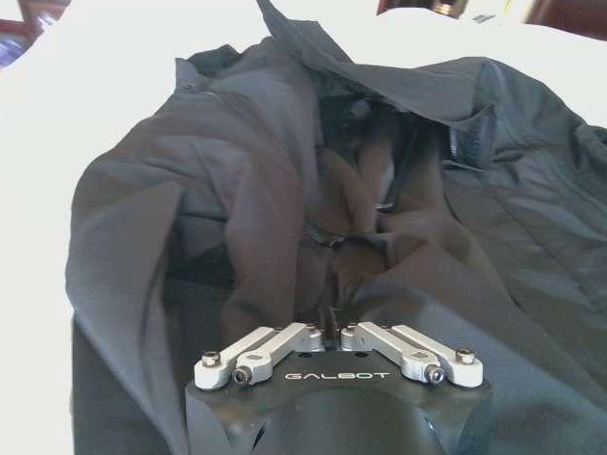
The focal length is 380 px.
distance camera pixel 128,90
Close to 455 mm.
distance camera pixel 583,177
Close to 410 mm.
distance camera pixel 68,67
Close to 492 mm.
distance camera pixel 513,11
Close to 2149 mm.
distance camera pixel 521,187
Close to 406 mm.
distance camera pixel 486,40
Close to 1142 mm.
